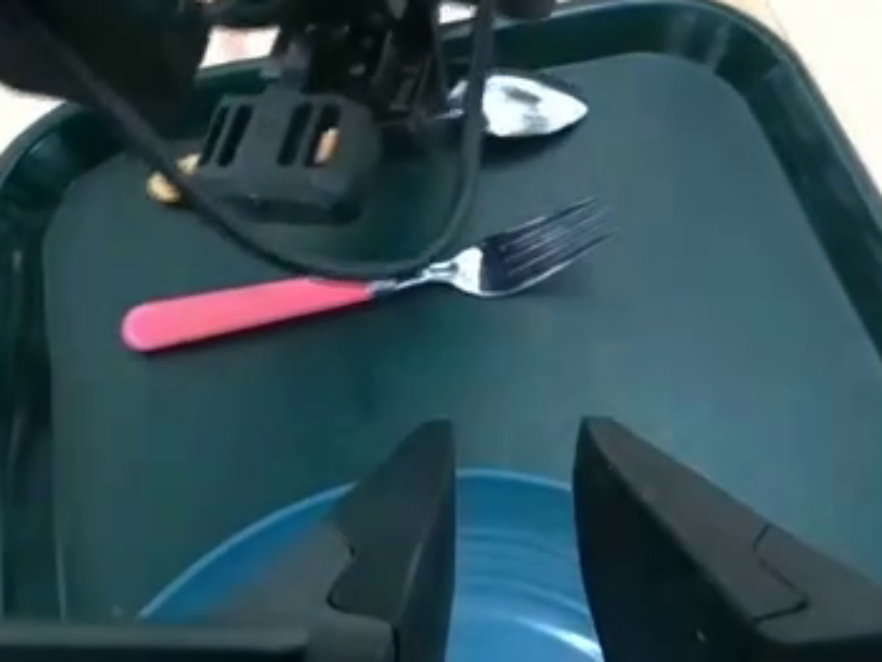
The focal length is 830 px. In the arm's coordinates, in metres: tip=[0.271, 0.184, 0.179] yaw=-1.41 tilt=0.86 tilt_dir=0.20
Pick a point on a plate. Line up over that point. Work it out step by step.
Plate: pixel (481, 552)
Going straight down, the gripper lands at: (491, 635)
Error right in the picture: about -0.003 m
Error up in the picture: about 0.026 m
Picture right, in the arm's axes = (cos(yaw), sin(yaw)) = (cos(-1.41), sin(-1.41)) = (0.160, -0.987)
Picture up, in the arm's axes = (-sin(yaw), cos(yaw)) = (0.987, 0.160)
Move = error right * picture right + error up * picture up = -0.003 * (0.160, -0.987) + 0.026 * (0.987, 0.160) = (0.025, 0.007) m
Target = tip + move = (0.271, 0.184) + (0.025, 0.007) = (0.296, 0.191) m
Distance to move = sqrt(0.025^2 + 0.007^2) = 0.026 m
Lined up already (within 0.02 m)? 0.026 >= 0.02, so no
